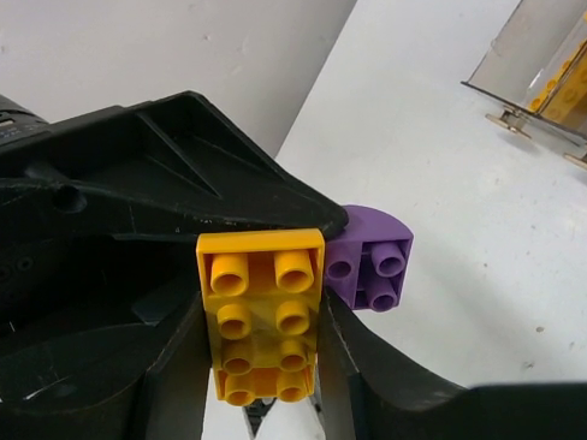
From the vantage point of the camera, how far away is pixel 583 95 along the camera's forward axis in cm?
34.2

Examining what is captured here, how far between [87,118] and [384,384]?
0.450 feet

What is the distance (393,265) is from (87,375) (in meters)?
0.100

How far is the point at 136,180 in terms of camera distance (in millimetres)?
153

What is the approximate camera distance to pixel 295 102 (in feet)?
2.788

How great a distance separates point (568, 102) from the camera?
0.350m

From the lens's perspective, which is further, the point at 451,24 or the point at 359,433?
the point at 451,24

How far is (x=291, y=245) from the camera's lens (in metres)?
0.123

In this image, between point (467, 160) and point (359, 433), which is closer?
point (359, 433)

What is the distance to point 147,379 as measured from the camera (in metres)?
0.078

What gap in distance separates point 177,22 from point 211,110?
2.037 ft

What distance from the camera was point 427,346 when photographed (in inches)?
16.48

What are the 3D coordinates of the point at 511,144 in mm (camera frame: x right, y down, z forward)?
(185, -63, 408)

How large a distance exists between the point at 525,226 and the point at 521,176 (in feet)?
0.144

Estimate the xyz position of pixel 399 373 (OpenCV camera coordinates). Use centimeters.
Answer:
(1.8, 2.6, 8.0)

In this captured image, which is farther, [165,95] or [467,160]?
[165,95]

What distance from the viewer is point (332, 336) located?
0.339ft
